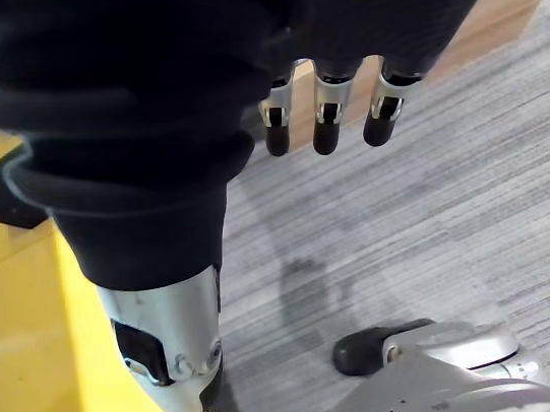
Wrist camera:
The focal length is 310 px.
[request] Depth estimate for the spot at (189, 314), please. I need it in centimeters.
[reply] 6.7 centimeters or so.
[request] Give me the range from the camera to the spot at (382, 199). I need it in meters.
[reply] 0.608 meters from the camera.
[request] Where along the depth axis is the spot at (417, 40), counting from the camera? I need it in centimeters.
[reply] I'd estimate 8.8 centimeters.
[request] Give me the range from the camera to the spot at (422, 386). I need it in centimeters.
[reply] 21.8 centimeters from the camera.
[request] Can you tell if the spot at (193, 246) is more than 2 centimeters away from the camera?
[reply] Yes
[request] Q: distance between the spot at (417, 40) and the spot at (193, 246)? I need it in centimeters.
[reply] Straight line: 8.3 centimeters.
